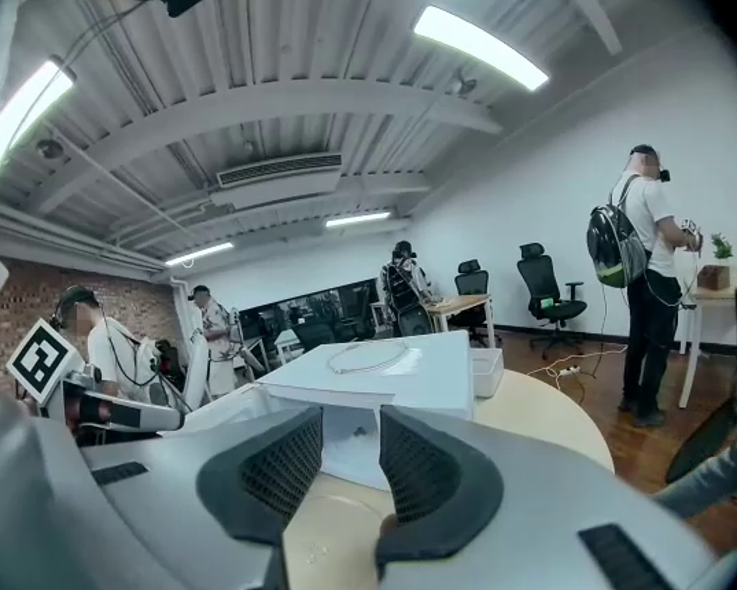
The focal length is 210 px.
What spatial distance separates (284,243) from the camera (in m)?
3.92

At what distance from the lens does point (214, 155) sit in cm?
172.2

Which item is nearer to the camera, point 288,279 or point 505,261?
point 505,261

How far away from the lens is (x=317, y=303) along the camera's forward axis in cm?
416.2

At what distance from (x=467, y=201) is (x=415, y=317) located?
2259 millimetres

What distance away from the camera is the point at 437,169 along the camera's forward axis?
3.32 m

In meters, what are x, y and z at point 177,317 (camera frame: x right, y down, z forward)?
(-4.118, 0.452, 3.425)

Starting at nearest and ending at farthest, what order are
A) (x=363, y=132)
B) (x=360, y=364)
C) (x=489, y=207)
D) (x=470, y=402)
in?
(x=470, y=402) → (x=360, y=364) → (x=363, y=132) → (x=489, y=207)

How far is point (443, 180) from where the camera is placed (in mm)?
3291

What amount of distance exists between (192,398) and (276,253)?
3.57m

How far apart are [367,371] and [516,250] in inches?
119.67

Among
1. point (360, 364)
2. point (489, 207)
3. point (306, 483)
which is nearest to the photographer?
point (306, 483)

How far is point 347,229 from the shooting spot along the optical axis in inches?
167.96

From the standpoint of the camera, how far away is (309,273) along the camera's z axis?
4.13 meters

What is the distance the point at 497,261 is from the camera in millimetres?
2839

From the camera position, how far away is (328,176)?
2.47 m

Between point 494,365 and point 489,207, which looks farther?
point 489,207

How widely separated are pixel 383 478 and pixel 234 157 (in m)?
2.98

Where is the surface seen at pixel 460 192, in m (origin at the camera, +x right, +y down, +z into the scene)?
(1.504, -1.656, 3.090)

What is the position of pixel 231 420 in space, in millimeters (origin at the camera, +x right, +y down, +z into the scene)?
(-286, 266, 339)

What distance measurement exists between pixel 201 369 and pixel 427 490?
3.777 ft

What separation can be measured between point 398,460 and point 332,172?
2.89m

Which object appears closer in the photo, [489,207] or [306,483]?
[306,483]
